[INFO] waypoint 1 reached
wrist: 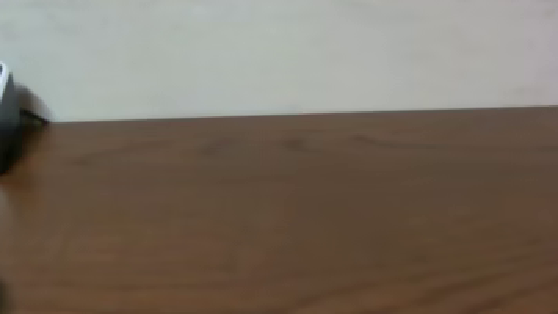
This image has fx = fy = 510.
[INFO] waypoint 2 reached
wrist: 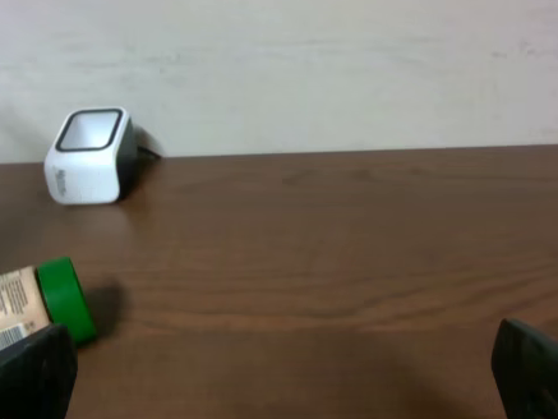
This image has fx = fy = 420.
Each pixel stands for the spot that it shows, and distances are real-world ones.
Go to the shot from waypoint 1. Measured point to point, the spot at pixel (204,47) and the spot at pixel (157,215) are 0.230m apart.
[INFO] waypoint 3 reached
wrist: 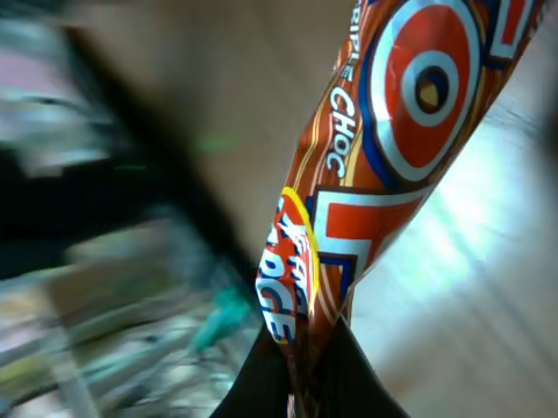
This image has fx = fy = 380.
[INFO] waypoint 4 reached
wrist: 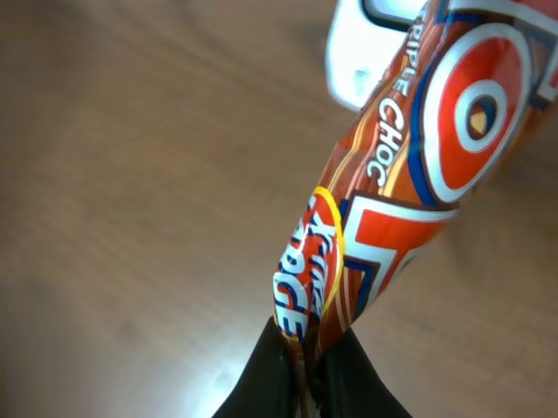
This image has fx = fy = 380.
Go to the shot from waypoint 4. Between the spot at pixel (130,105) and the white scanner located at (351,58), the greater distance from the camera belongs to the spot at pixel (130,105).
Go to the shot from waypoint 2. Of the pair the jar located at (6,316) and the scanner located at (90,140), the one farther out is the scanner.
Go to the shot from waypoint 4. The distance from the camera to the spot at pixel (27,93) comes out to 0.328m.
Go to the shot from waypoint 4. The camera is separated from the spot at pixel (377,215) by 0.064m.
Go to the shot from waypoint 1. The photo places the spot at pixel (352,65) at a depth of 0.610m.
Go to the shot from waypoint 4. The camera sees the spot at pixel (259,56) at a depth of 0.277m.
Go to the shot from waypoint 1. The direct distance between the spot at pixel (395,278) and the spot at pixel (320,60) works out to 0.302m.
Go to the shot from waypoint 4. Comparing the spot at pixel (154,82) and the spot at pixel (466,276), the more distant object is the spot at pixel (154,82).
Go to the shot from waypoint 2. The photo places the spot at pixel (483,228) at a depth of 0.429m.
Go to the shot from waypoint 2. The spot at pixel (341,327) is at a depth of 0.320m.
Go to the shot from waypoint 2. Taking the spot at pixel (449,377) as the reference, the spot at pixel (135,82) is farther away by 0.288m.
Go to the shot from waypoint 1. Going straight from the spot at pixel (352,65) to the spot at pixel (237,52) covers 0.132m.
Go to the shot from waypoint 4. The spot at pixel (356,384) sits 0.061m from the camera.
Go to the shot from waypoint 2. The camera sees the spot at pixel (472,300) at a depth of 0.339m.
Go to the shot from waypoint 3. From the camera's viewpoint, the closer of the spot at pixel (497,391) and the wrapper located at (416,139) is the wrapper located at (416,139).
